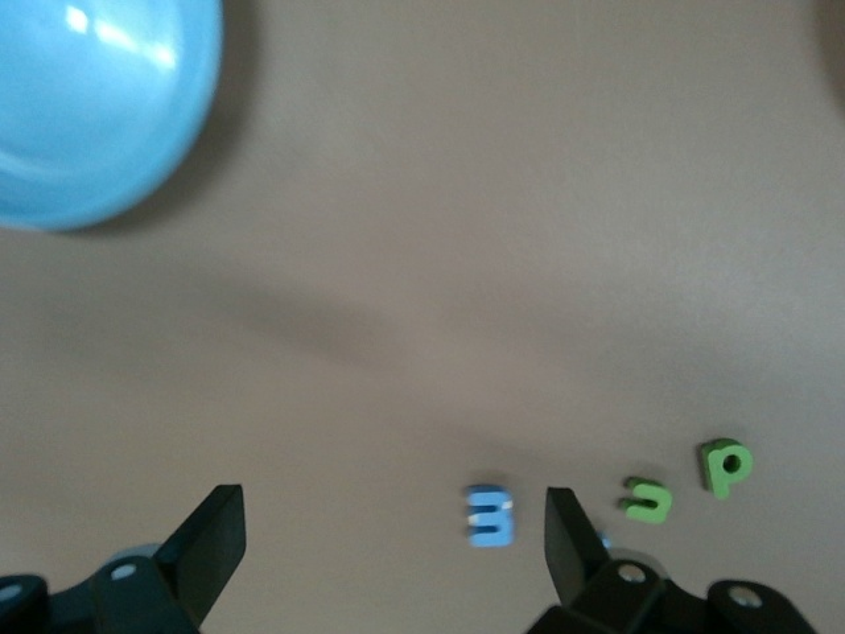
Find the blue plate and give the pixel. -> (91, 105)
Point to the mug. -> no mug in this image
